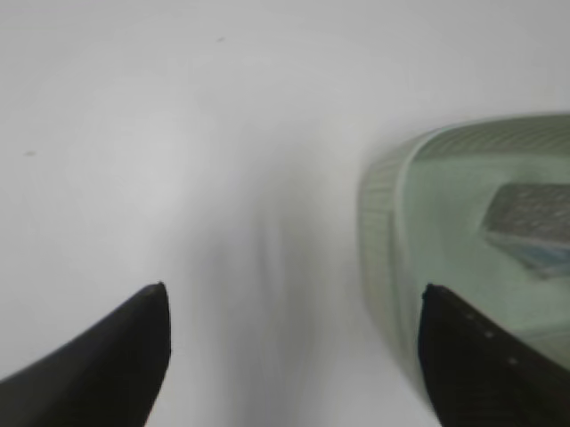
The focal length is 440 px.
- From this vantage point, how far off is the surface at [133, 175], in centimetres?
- around 23.4 centimetres
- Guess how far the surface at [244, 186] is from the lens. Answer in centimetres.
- around 24.2 centimetres
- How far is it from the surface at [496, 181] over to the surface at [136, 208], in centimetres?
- around 20.5 centimetres
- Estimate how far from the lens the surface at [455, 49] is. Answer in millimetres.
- around 257 millimetres
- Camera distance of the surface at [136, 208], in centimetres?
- around 23.5 centimetres
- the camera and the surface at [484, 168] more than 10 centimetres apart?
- yes
